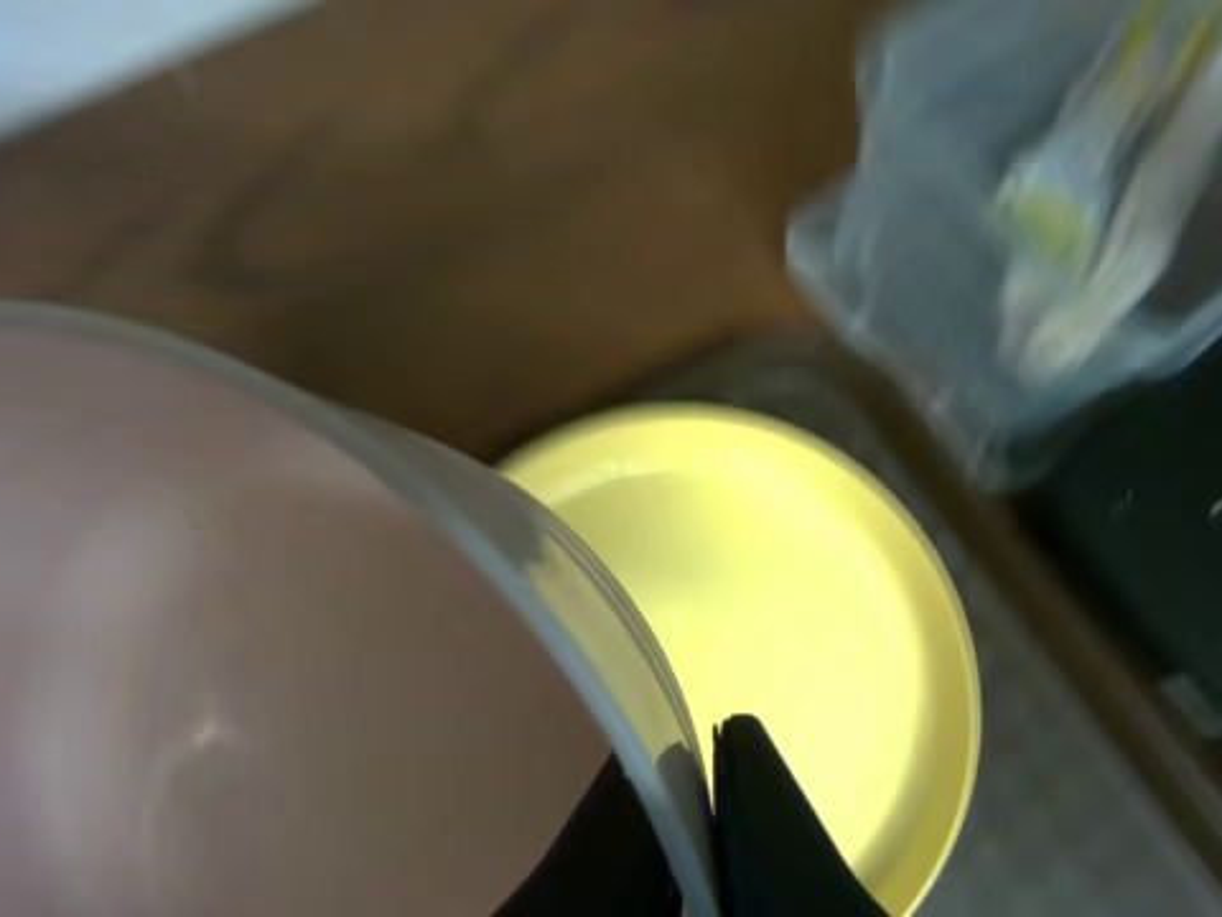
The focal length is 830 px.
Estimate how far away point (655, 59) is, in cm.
37.1
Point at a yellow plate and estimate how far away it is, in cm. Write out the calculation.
Pixel: (770, 556)
Endpoints: (649, 408), (952, 840)
Apparent size = sqrt((952 - 649)^2 + (840 - 408)^2) = 528 px
Actual size ≈ 16.9 cm
Depth = focal length * actual size / apparent size = 830 * 16.9 / 528 = 26.6 cm
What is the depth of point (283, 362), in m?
0.307
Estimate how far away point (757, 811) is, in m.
0.069
